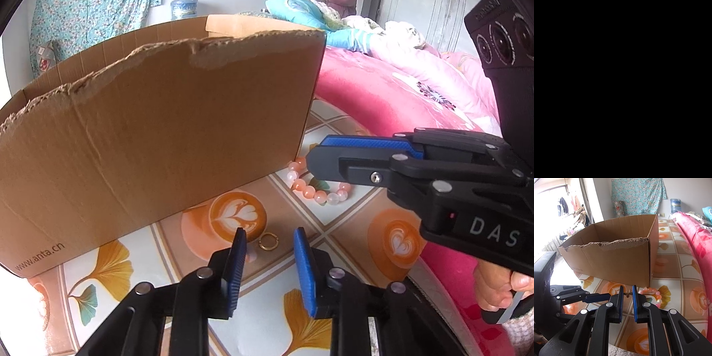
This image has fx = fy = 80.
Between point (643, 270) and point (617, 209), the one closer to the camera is point (643, 270).
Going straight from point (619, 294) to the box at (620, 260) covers 2.4 inches.
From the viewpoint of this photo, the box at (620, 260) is 5.4 inches away.
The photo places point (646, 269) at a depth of 5.1 inches.
